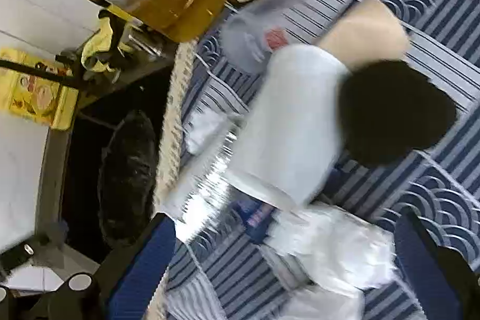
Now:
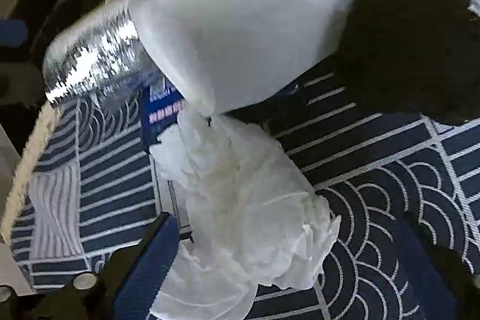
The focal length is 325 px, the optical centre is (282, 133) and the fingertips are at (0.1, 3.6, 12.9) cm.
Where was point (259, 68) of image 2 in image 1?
[307, 172]
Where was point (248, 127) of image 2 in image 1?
[317, 208]
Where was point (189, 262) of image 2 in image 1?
[314, 296]
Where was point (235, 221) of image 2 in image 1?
[334, 260]
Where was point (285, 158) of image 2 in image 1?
[346, 214]
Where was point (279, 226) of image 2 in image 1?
[359, 252]
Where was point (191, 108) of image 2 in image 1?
[282, 211]
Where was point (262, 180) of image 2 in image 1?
[339, 232]
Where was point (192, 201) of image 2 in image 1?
[303, 260]
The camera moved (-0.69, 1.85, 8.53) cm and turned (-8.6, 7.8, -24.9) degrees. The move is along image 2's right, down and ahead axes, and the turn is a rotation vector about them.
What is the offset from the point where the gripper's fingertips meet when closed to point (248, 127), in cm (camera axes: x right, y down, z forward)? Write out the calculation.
Same point in image 1: (317, 208)
Lens distortion: too large to triangulate
Depth by eye ≈ 12.5 cm
Right of the camera = (x - centre x) * depth / focal length = (248 - 282) * 12.5 / 325 = -1.3 cm
Down from the camera = (y - centre y) * depth / focal length = (127 - 133) * 12.5 / 325 = -0.2 cm
Offset = (right, down, depth) - fingertips = (-1.3, -0.2, 12.5) - (0.1, 3.6, 12.9) = (-1.4, -3.8, -0.4) cm
Between the fingers? no
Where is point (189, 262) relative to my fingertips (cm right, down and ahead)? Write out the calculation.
Same point in image 1: (314, 296)
Lens distortion: too large to triangulate
Depth by eye ≈ 12.3 cm
Right of the camera ≈ -3.8 cm
Down from the camera ≈ 5.3 cm
Offset = (right, down, depth) - fingertips = (-3.8, 5.3, 12.3) - (0.1, 3.6, 12.9) = (-3.9, 1.7, -0.6) cm
Between the fingers? maybe
